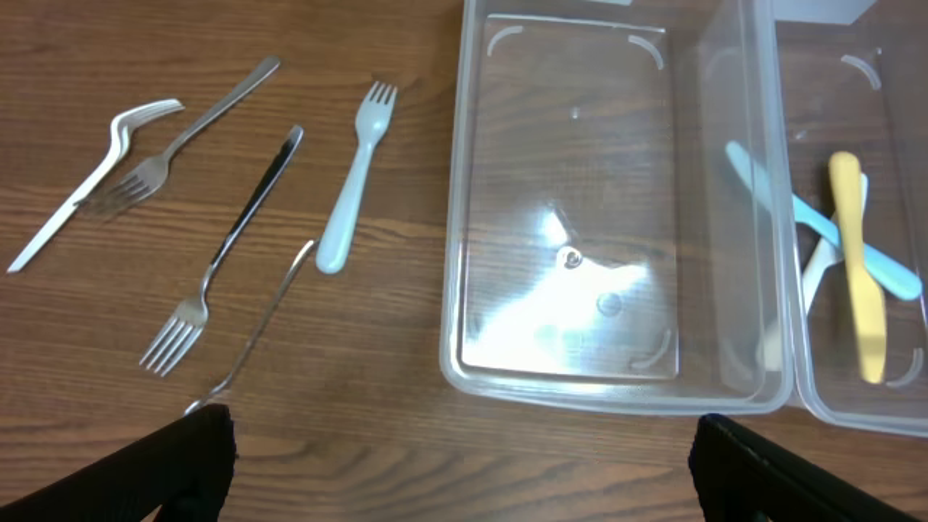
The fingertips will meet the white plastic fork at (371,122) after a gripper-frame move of 7.4 centimeters to the left, 0.9 centimeters up and 30.6 centimeters forward.
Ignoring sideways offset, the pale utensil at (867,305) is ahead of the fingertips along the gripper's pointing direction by 22.6 centimeters.
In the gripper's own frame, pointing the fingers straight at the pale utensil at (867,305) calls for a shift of 29.7 centimeters to the right and 10.8 centimeters down.
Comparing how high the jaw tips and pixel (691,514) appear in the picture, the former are higher.
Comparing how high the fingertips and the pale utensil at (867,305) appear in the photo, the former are lower.
